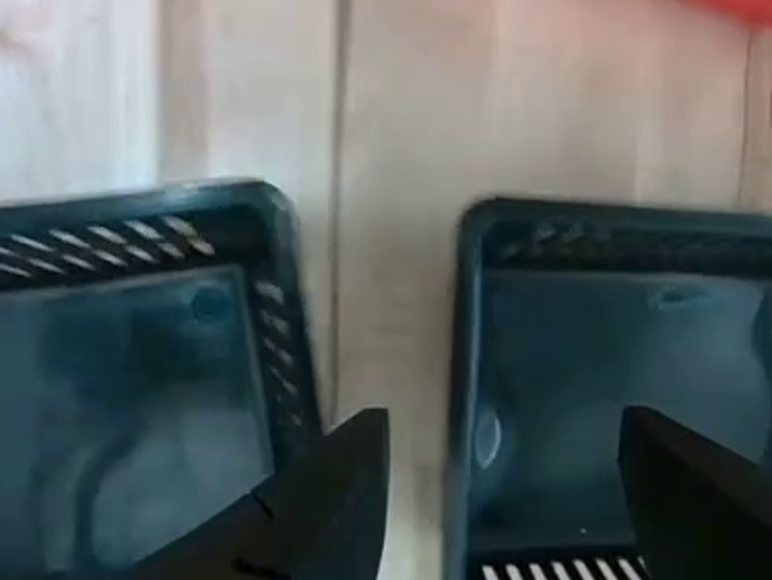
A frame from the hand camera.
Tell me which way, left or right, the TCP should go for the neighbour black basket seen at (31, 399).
Left
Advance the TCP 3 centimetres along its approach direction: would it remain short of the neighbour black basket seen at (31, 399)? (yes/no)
Yes
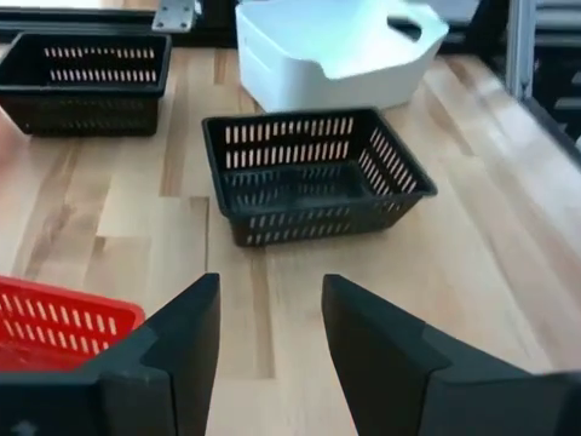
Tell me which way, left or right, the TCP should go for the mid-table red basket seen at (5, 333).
Left
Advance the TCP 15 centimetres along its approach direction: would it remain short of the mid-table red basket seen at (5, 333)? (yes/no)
No
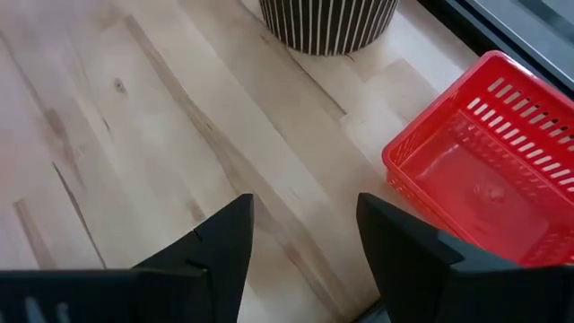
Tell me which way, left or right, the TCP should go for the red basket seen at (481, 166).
Right
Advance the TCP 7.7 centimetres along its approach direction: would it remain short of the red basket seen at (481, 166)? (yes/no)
Yes
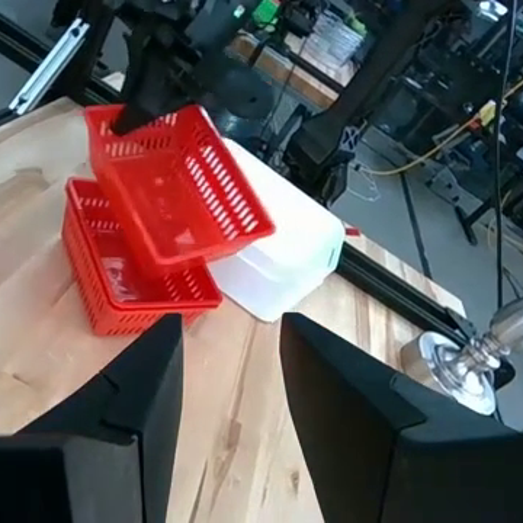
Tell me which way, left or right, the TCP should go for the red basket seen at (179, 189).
Left
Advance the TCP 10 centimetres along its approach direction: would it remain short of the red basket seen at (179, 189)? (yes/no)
Yes
